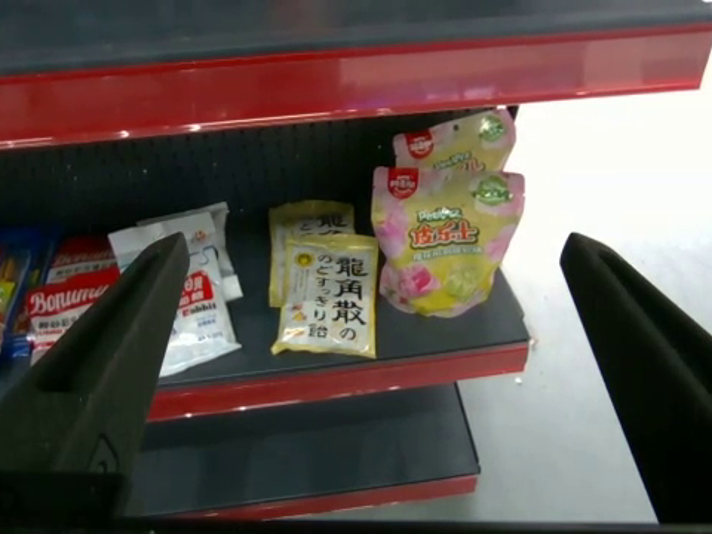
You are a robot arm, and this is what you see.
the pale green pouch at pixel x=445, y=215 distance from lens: 57.0 centimeters
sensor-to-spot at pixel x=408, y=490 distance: 92.6 centimeters
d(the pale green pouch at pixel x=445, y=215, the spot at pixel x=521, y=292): 83.4 centimeters
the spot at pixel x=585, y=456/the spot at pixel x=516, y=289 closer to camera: the spot at pixel x=585, y=456
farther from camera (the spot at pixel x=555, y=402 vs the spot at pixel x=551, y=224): the spot at pixel x=551, y=224
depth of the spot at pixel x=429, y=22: 30.4 centimeters
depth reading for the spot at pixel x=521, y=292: 132.1 centimeters
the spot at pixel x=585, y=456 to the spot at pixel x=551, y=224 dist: 66.9 centimeters
